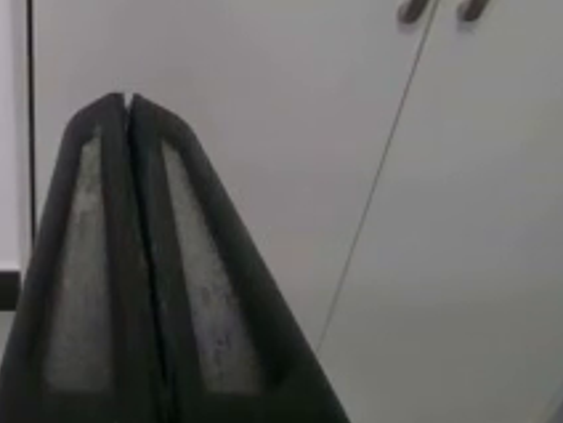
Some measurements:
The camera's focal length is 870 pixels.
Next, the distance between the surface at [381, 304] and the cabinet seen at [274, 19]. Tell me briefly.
0.276 m
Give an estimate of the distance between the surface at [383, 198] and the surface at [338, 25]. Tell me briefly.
Around 0.145 m.
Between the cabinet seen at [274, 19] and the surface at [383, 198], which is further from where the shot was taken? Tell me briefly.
The surface at [383, 198].
